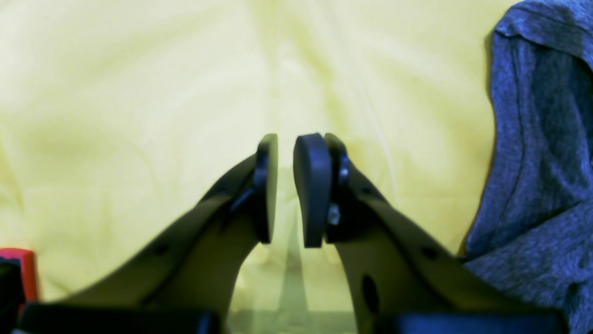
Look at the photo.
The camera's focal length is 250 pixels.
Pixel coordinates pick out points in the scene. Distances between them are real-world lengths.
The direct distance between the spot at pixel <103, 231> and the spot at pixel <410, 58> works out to 22.7 centimeters.
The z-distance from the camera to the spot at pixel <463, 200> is 16.4 centimeters.
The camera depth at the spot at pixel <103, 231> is 16.2 centimeters.
